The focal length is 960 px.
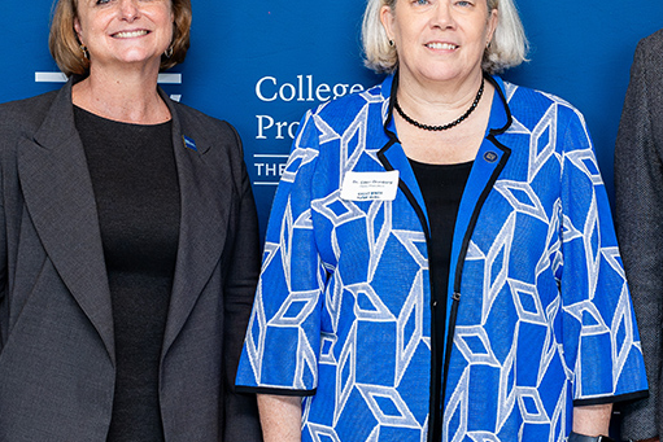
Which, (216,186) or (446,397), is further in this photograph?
(216,186)

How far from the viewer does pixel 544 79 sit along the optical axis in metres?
2.39

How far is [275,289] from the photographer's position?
189 centimetres

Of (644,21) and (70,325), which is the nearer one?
(70,325)

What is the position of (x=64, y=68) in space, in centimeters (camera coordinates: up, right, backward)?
(34, -59, -223)

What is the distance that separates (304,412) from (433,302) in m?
0.36

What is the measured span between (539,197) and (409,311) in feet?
1.08

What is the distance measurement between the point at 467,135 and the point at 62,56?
3.09 feet

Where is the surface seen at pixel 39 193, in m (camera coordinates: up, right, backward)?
(0.05, -0.57, -1.97)

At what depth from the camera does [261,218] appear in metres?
2.56

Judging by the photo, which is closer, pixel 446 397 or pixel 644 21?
pixel 446 397

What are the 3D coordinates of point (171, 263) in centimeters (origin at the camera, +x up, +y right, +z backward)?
(-9, -32, -200)

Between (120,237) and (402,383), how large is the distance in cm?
64

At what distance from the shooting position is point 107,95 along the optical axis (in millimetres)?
2125

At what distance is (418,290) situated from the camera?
69.7 inches

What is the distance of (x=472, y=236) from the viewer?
5.78ft

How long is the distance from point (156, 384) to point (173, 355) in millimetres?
69

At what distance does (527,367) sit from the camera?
1.79 metres

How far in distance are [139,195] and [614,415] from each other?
1.23 meters

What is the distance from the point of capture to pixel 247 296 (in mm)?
2149

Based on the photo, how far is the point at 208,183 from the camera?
2091 millimetres
